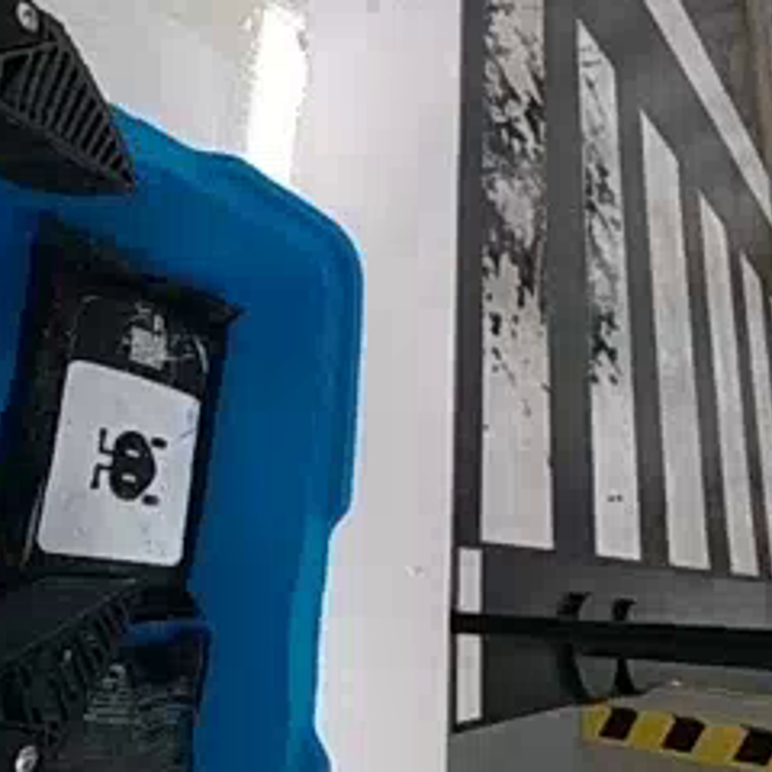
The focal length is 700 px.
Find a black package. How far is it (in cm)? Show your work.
Position in the image: (107, 426)
Edge pixels: (16, 392), (211, 431)
Size in pixels = √((211 − 16)² + (431 − 392)²) = 199 px
Real size ≈ 7.3 cm
Depth = focal length × real size ÷ size in pixels = 700 × 7.3 ÷ 199 = 25.7 cm
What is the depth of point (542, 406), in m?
2.19
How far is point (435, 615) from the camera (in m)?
0.43
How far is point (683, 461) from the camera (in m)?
3.19
